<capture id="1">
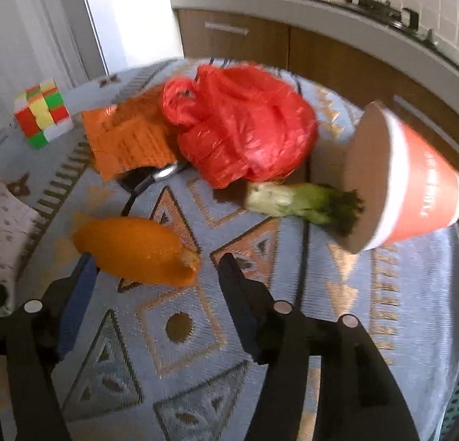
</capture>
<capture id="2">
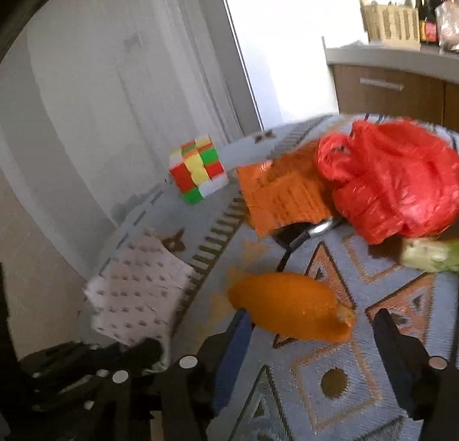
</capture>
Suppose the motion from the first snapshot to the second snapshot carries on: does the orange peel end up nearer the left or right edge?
right
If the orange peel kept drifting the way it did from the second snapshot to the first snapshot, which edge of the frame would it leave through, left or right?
left
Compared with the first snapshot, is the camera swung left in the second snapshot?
yes
